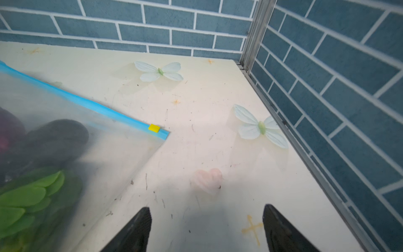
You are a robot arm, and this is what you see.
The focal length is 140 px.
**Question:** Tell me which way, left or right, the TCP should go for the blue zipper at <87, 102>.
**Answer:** That's left.

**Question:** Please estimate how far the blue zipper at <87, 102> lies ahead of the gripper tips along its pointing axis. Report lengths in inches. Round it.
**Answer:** The blue zipper at <87, 102> is 6 inches ahead.

